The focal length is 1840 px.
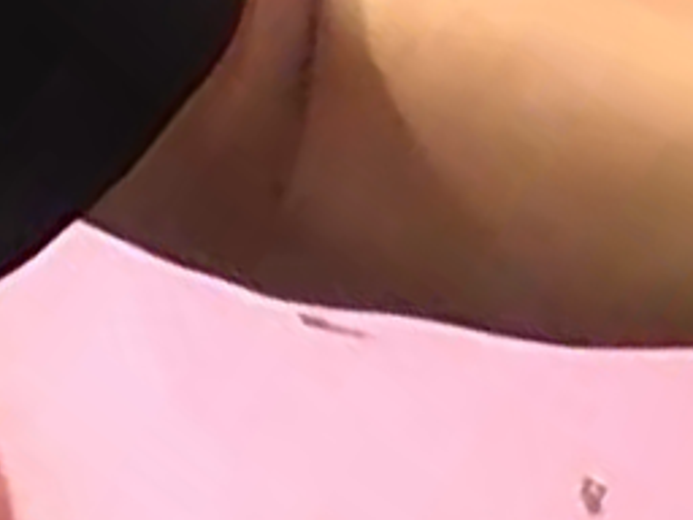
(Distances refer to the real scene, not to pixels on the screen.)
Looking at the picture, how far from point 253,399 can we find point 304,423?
0.125 ft

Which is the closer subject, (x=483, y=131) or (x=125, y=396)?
(x=483, y=131)

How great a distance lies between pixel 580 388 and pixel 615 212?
510 millimetres

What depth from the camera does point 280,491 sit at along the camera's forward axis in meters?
1.02

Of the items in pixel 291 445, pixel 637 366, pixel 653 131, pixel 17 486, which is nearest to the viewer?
pixel 653 131

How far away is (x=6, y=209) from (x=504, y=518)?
624mm

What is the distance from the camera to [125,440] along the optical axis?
1.09 metres

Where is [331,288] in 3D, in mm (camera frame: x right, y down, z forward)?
(-3, 6, 397)

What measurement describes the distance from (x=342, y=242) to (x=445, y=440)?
54.8 centimetres

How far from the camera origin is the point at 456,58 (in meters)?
0.35

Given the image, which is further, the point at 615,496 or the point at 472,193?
the point at 615,496

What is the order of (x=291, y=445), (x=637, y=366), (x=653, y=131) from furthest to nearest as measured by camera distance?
(x=291, y=445) > (x=637, y=366) > (x=653, y=131)

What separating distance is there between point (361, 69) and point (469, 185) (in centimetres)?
3.2

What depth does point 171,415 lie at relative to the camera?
1059mm

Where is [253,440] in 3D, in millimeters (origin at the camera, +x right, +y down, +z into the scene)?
(-52, 100, 1025)

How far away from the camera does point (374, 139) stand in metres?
0.36

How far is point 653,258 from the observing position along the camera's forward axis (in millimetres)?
339

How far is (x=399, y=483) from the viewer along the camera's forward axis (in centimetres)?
95.6

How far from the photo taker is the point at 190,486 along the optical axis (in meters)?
1.07

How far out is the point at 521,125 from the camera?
13.66 inches

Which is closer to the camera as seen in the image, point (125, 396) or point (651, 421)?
point (651, 421)

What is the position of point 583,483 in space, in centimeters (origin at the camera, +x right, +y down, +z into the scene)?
(11.2, 10.5, 86.3)

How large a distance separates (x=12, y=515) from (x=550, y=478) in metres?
0.42
